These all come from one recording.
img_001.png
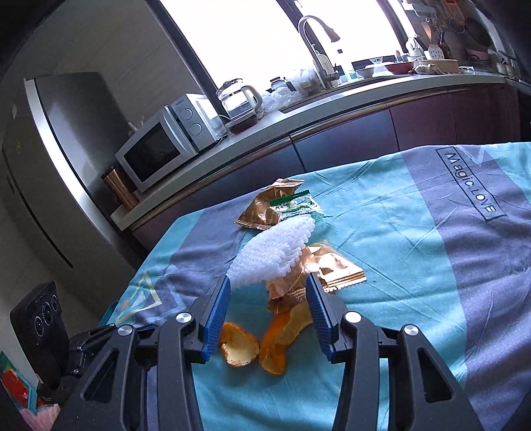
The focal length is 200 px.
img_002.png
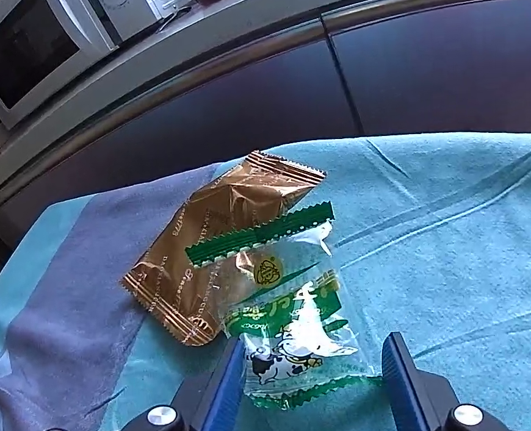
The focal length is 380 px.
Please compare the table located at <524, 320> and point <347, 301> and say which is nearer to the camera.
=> The table located at <524, 320>.
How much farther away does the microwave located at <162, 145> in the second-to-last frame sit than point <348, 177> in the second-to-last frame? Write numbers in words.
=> Forty-two centimetres.
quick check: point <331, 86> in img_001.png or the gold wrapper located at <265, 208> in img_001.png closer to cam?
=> The gold wrapper located at <265, 208> in img_001.png.
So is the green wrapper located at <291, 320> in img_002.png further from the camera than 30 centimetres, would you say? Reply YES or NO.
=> NO.
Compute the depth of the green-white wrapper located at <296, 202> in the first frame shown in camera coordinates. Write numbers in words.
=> Twenty-nine centimetres.
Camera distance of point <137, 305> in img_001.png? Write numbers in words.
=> Thirty-one centimetres.
